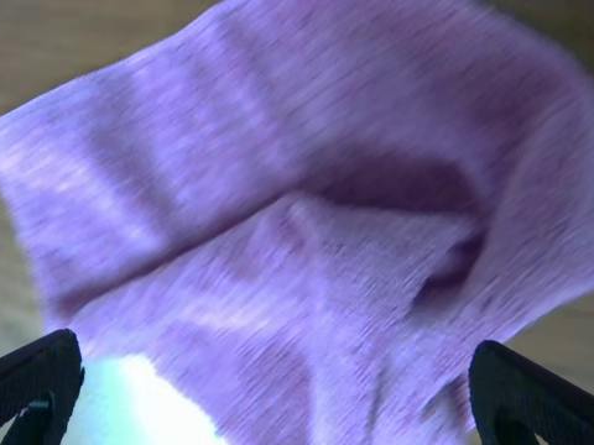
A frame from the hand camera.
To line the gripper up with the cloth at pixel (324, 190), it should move 23 mm to the right and 7 mm up.
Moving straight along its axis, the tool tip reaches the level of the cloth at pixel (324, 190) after 102 mm.
